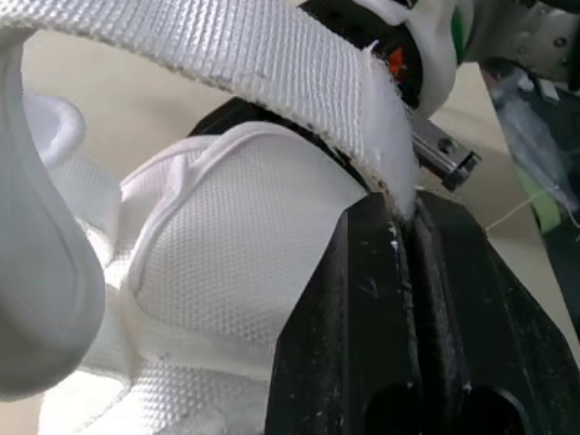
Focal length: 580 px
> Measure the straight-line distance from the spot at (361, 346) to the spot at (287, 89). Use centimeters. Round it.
about 3 centimeters
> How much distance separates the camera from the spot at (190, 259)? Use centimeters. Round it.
about 13 centimeters
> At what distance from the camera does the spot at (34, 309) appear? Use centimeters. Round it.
about 9 centimeters
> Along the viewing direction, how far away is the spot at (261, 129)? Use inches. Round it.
about 7 inches
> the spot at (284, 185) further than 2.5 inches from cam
yes
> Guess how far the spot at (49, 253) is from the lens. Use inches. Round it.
about 4 inches
